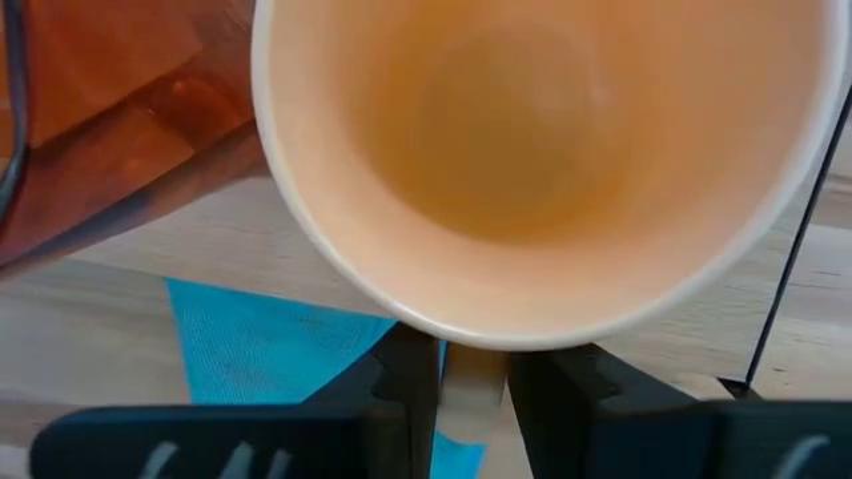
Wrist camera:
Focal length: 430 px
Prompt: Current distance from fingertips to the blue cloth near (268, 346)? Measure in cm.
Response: 15.1

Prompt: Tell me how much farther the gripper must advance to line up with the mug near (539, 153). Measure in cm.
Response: 4.5

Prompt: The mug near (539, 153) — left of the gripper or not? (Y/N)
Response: N

